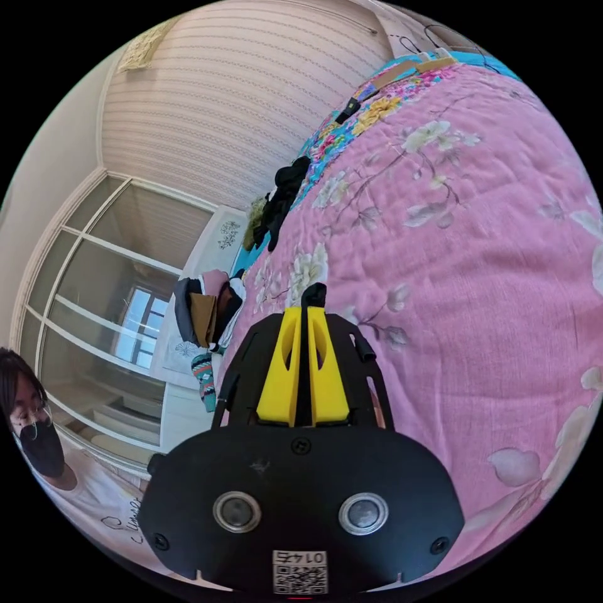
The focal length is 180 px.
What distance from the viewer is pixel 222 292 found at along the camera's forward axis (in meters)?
0.793

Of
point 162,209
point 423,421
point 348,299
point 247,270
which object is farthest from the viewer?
point 162,209

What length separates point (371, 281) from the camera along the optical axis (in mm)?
211

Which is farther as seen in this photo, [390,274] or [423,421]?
[390,274]

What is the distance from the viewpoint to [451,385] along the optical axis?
98 mm

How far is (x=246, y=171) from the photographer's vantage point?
55.21 inches

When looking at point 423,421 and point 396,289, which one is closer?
point 423,421

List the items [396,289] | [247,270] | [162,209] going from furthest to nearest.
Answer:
[162,209] → [247,270] → [396,289]

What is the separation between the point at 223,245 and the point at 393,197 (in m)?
1.771

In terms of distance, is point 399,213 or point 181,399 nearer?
point 399,213

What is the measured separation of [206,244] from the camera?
155.8cm

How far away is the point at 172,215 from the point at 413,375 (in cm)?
253.7

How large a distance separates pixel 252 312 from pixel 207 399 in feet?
1.961

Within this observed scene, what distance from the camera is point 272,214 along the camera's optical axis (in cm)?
81.6

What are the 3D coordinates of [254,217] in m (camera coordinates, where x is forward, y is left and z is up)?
(1.224, 0.371, 0.698)

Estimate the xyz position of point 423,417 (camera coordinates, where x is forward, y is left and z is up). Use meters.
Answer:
(0.107, -0.099, -0.089)

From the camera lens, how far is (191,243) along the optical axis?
1769 mm

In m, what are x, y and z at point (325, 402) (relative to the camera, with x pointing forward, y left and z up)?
(0.062, -0.009, -0.036)

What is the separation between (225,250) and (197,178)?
3.138 ft

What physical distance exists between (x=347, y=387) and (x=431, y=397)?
0.337 ft

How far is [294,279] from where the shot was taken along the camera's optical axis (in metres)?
0.428

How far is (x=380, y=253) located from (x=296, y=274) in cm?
24.7

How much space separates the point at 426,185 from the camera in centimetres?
15.9
